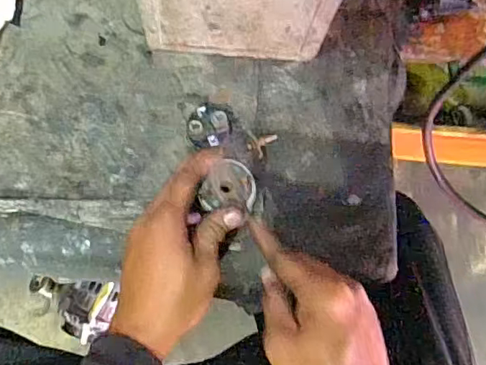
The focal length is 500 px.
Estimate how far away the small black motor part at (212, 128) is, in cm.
52.2
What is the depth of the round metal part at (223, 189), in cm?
43.5
